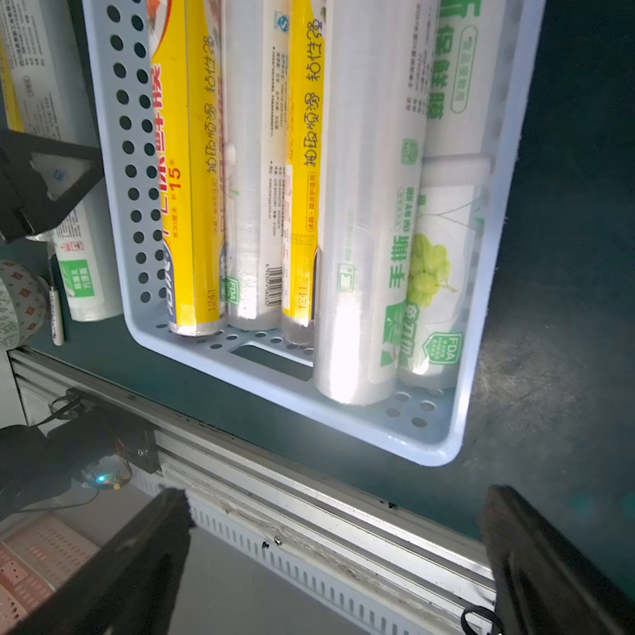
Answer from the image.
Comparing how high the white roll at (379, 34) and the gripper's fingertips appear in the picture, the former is higher.
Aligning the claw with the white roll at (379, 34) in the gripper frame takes 0.6in right and 4.6in up.
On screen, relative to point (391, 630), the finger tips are higher.
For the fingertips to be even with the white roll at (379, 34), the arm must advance 4.2in.
